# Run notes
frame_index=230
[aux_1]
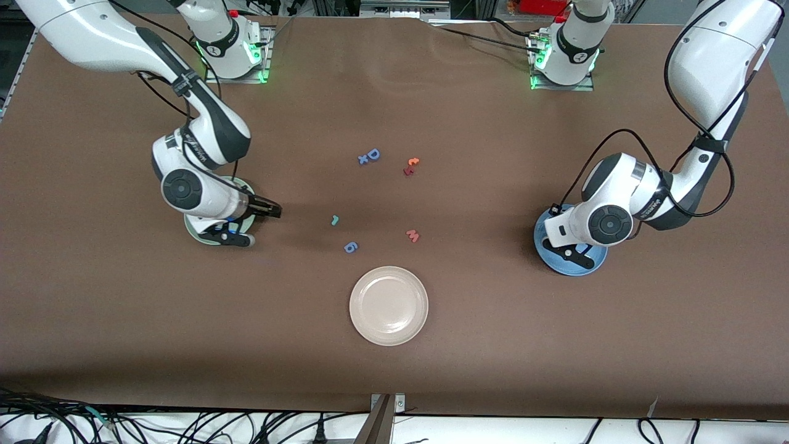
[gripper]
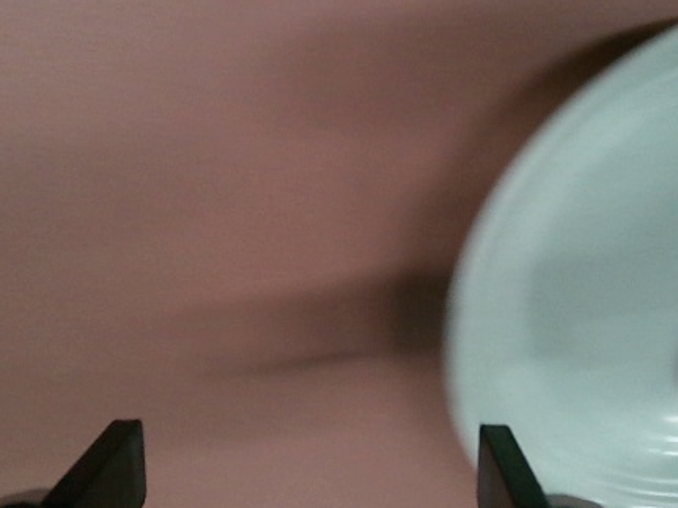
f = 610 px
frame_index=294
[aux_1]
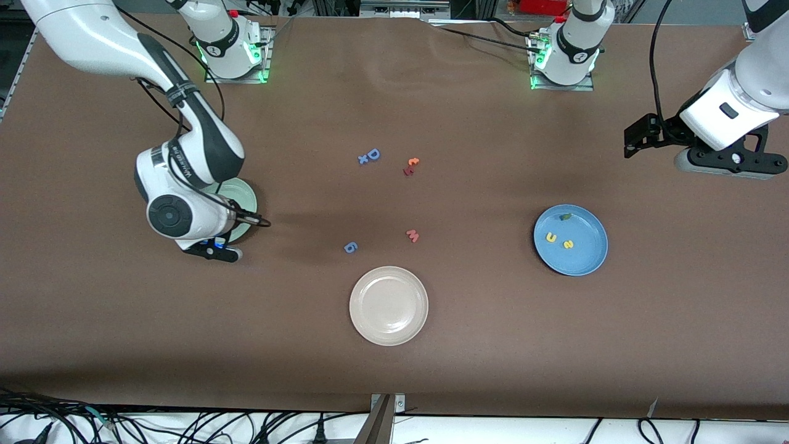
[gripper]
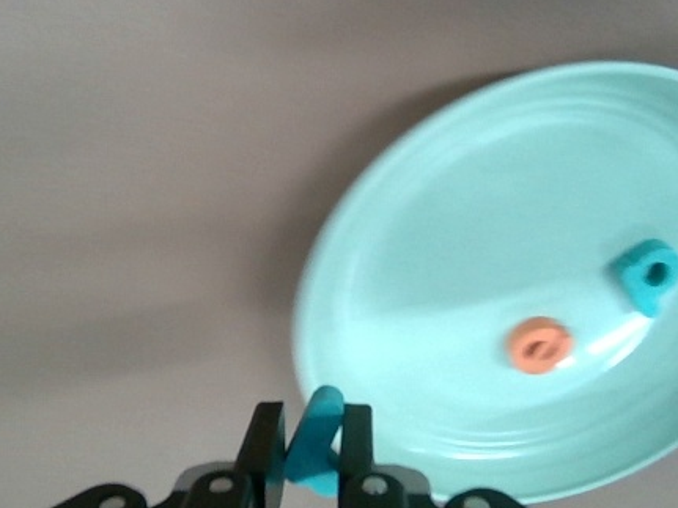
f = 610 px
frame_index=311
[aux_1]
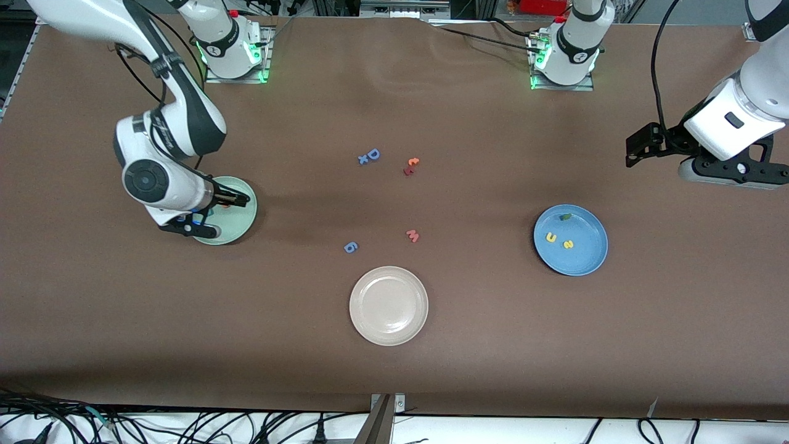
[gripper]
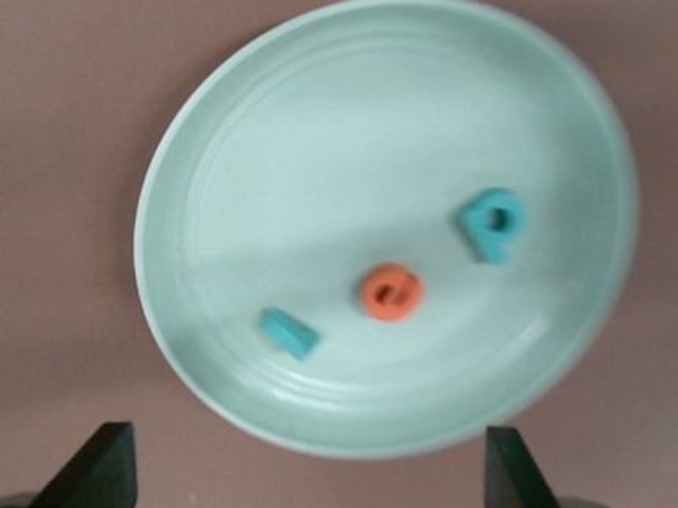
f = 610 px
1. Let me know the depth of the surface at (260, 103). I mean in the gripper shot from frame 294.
20.4 centimetres
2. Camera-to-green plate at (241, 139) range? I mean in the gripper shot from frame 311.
23.4 centimetres
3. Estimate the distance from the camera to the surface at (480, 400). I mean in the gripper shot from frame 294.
27.6 centimetres
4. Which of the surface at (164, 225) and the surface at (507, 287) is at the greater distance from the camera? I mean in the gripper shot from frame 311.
the surface at (507, 287)
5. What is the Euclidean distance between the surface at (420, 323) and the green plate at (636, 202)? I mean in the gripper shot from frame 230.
7.9 centimetres
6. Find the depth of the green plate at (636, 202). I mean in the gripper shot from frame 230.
18.5 centimetres
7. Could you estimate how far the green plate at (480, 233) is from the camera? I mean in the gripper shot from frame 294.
23.3 centimetres
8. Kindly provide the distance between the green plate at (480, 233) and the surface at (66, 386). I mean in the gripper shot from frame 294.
17.9 centimetres
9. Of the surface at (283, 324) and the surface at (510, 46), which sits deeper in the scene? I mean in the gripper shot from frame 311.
the surface at (283, 324)
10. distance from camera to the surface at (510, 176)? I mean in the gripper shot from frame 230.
16.0 centimetres
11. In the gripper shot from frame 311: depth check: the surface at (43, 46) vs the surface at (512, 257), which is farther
the surface at (512, 257)
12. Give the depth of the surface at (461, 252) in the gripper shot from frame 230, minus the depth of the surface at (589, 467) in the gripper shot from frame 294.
-8.5 centimetres
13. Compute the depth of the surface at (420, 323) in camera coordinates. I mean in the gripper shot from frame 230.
20.9 centimetres
